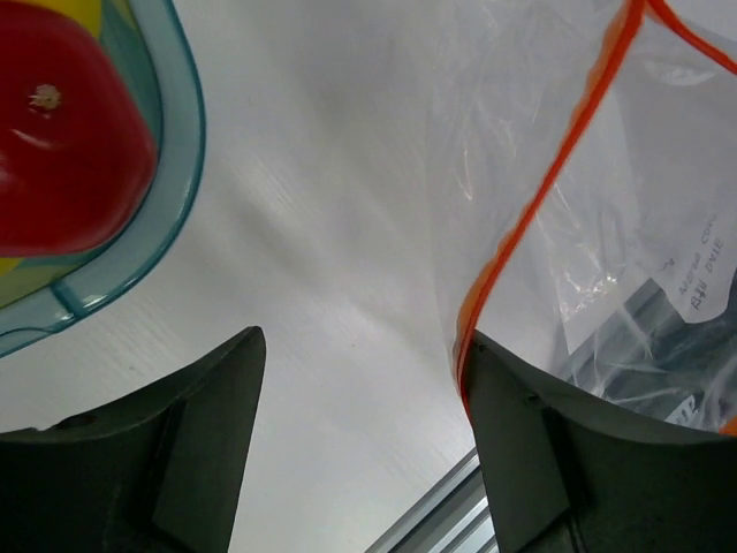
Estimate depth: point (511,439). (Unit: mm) Roughly 99 mm.
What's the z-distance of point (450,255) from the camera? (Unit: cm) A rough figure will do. I'd estimate 30 cm.
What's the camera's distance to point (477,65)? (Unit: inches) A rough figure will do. Maybe 11 in.
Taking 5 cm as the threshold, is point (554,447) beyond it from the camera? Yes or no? Yes.
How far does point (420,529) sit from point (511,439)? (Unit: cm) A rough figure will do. It's about 29 cm.
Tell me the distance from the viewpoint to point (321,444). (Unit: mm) It's roughly 297 mm from the lens.
